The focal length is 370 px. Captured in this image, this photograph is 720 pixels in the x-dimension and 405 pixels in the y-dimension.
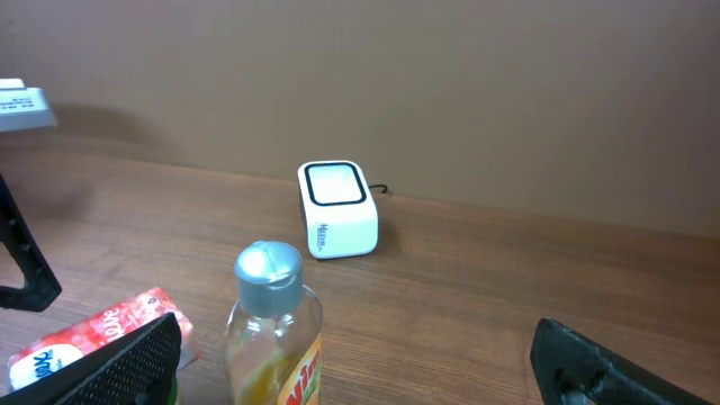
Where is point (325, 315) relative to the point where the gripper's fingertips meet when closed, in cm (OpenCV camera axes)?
(-3.1, 8.0, 27.3)

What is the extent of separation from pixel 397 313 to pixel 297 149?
380mm

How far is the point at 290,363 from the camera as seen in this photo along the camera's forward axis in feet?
0.59

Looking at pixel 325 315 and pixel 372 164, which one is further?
pixel 372 164

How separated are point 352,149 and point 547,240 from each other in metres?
0.34

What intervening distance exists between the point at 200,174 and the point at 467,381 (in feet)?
1.93

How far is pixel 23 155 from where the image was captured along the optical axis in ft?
2.47

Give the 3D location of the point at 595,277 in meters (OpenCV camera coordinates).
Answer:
(0.295, 0.093, 0.446)

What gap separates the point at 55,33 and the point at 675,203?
1.10m

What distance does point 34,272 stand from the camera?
18.9 cm

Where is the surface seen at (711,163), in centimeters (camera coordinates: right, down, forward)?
(49.9, -5.3, 50.8)

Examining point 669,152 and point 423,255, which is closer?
point 423,255

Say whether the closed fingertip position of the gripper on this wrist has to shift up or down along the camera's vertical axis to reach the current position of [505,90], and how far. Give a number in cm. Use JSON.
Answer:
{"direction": "up", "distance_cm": 19.8}

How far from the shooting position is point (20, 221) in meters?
0.18

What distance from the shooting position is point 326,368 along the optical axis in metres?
0.31

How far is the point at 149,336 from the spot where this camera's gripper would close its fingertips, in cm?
4.8

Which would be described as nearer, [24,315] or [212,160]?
[24,315]

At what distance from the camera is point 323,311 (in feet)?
1.23

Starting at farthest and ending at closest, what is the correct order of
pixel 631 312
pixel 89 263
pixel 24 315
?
1. pixel 89 263
2. pixel 631 312
3. pixel 24 315

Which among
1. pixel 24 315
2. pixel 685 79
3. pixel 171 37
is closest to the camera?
pixel 24 315

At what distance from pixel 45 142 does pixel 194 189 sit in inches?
17.78

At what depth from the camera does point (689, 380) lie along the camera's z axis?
12.33 inches

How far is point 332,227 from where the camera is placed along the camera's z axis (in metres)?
0.44

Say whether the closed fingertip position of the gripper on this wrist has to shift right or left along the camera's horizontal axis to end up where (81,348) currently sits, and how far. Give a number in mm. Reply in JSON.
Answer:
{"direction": "left", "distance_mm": 140}

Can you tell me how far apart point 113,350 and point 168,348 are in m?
0.02

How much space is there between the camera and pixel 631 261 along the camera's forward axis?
0.48 metres

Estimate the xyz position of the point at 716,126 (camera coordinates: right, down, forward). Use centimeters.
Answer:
(48.4, -10.1, 48.7)
